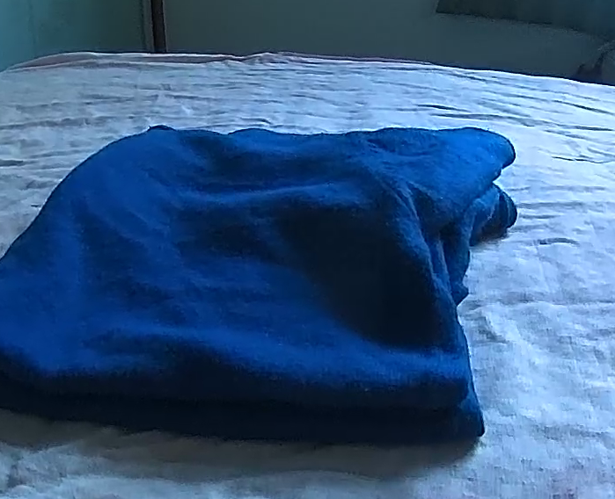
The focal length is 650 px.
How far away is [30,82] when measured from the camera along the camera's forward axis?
75.1cm

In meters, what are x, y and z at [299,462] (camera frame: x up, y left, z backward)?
(-0.066, 0.003, -0.198)

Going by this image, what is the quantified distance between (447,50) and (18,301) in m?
1.439

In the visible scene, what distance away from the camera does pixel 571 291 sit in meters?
0.290

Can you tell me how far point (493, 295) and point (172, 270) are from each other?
0.458ft

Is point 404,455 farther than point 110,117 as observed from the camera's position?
No

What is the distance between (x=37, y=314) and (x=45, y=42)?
4.077ft

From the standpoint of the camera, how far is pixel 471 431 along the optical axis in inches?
7.92

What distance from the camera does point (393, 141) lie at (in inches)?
12.98

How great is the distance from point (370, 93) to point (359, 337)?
435 millimetres

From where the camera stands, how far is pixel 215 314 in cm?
24.3

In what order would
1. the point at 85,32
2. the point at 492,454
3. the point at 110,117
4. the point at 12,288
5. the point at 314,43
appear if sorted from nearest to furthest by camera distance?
the point at 492,454, the point at 12,288, the point at 110,117, the point at 85,32, the point at 314,43

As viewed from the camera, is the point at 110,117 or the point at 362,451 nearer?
the point at 362,451

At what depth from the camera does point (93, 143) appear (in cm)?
50.5

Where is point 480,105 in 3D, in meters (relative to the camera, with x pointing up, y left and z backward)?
(0.137, -0.158, -0.589)

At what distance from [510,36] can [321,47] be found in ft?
1.519

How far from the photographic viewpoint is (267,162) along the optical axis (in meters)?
0.330

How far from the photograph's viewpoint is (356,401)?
20.1 cm

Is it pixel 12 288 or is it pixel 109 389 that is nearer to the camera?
pixel 109 389

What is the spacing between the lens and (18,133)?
541 mm

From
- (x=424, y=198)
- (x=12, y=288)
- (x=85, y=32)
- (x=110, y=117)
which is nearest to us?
(x=12, y=288)

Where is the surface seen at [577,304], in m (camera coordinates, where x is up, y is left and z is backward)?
(-0.022, -0.122, -0.280)

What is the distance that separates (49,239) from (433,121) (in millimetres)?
358
